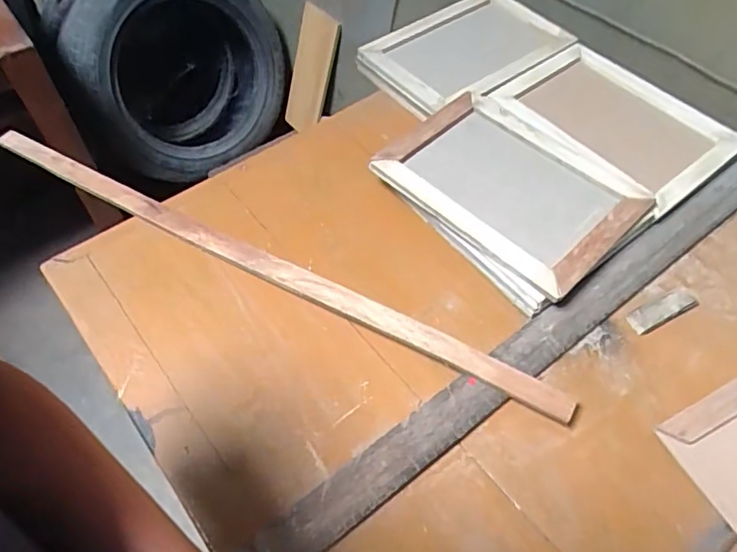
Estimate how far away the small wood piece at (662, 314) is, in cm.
65.3
